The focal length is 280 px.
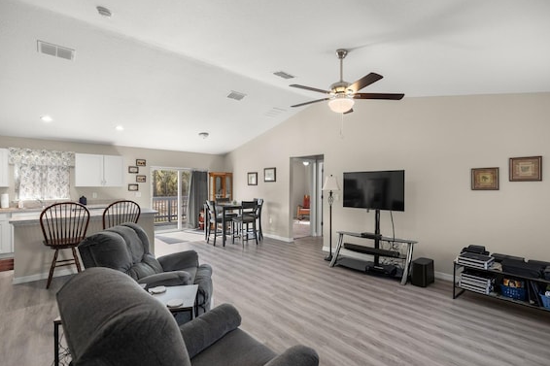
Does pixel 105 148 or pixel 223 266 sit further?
pixel 105 148

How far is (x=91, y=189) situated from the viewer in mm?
6744

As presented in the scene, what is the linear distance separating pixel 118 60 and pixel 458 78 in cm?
425

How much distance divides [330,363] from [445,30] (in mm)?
2859

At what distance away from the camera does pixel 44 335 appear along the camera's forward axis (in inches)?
105

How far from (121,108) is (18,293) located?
316 centimetres

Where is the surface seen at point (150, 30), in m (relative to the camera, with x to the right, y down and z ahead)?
(-1.27, -1.56, 2.96)

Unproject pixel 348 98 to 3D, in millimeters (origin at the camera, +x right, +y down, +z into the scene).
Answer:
(750, -858, 2824)

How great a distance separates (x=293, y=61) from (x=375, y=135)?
2272 millimetres

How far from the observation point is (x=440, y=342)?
7.97ft

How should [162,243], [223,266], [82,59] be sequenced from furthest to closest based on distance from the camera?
[162,243] > [223,266] > [82,59]

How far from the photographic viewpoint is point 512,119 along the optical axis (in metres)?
3.45

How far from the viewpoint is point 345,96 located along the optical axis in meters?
2.84

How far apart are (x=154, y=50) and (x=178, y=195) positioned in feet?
17.8

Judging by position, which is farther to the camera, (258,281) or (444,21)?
(258,281)

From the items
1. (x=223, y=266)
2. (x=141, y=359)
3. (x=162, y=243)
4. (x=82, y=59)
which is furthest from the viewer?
(x=162, y=243)

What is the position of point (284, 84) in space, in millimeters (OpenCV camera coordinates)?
(158, -1587, 4555)

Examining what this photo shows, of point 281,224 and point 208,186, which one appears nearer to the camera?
point 281,224

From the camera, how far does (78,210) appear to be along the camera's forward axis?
470 centimetres

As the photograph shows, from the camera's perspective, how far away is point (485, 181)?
12.0ft

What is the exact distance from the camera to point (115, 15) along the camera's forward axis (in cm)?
270

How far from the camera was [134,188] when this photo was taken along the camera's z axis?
7.39 m

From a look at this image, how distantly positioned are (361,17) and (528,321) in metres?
3.40
